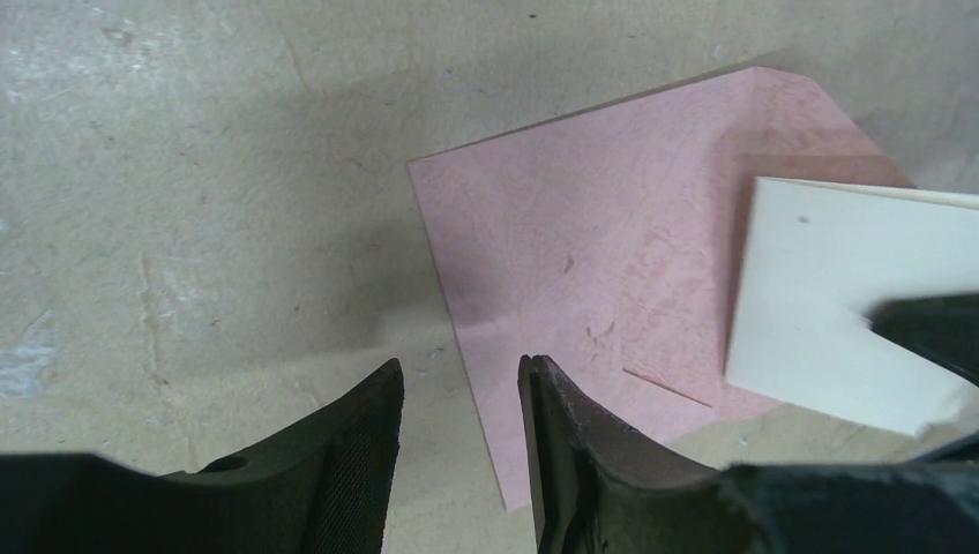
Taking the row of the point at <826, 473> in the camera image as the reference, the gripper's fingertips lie above it.
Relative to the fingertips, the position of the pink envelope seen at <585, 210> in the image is higher.
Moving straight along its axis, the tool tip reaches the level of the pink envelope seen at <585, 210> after 4cm.
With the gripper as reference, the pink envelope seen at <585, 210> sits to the right.
